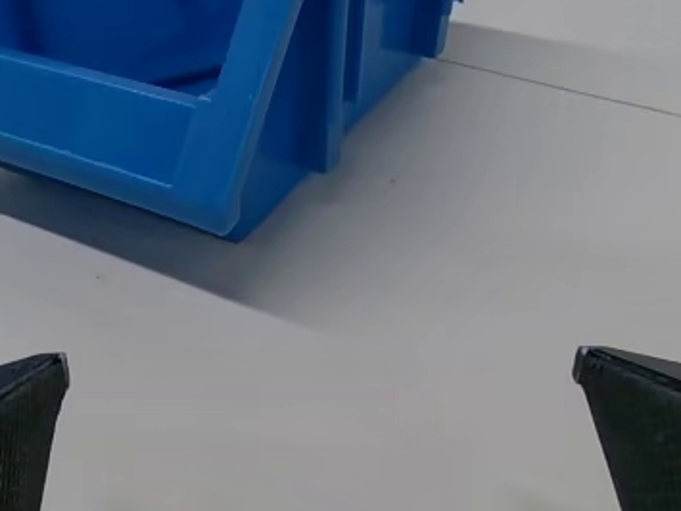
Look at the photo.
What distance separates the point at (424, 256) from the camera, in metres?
Roughly 0.204 m

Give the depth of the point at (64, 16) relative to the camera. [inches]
Roughly 9.6 in

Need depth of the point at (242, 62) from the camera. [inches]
Roughly 6.6 in

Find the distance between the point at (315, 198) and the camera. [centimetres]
Roughly 22.2 cm

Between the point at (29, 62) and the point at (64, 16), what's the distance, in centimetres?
Roughly 6.8 cm

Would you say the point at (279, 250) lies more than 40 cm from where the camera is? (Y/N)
N

